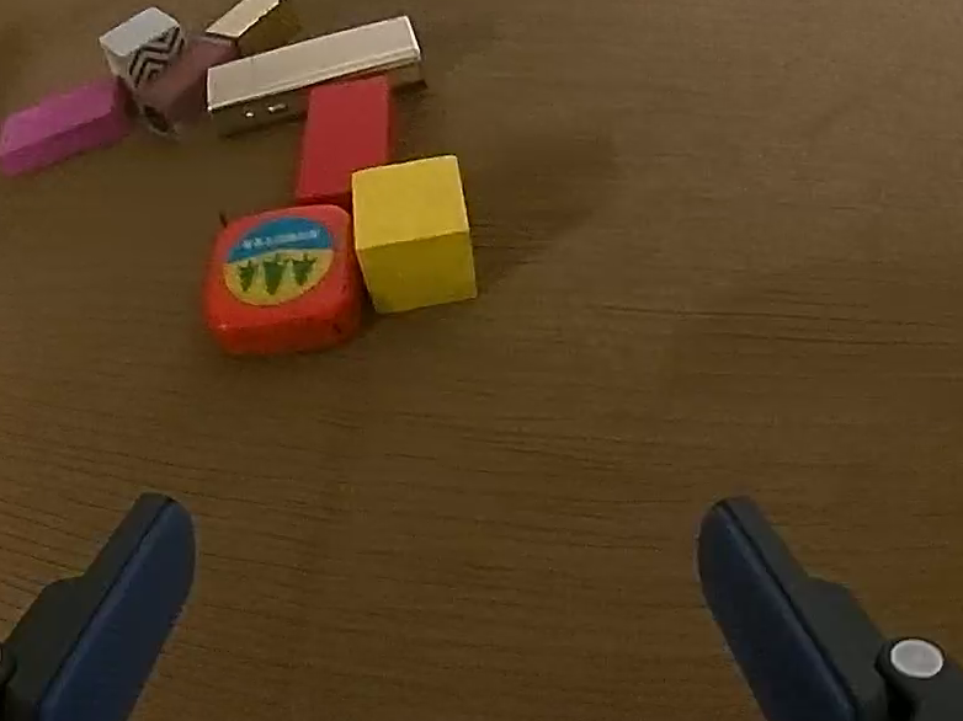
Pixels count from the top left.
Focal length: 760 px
If this photo were printed on clear film and viewed from the front, would the zigzag-patterned cube at (145, 48) be on the left or right of the cream bar?
Left
From the camera's view, to catch the zigzag-patterned cube at (145, 48) before it topples sideways into the red block at (341, 138), put the support on its left or right side?
Right
Tap the pink block at (63, 127) on its right side, camera view. Does the pink block at (63, 127) end up closer or farther, relative to the red tape measure?
Farther
Approaching the pink block at (63, 127) to sweep it over to the cream bar: come at it from the left or right, in camera terms?
Left
Suppose the red tape measure gets nudged to the left in the picture; would it end up more centred?
No
